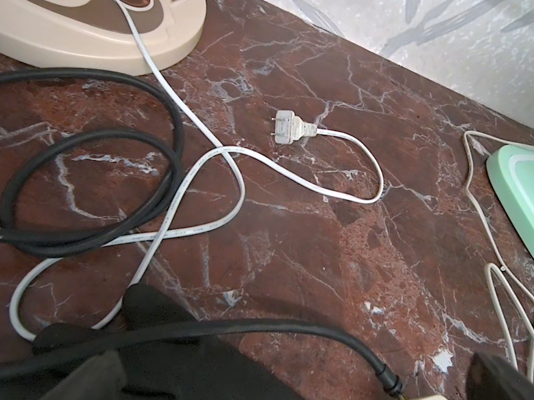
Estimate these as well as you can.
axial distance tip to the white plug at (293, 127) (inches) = 9.7
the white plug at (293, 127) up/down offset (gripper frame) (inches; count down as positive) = 1.2
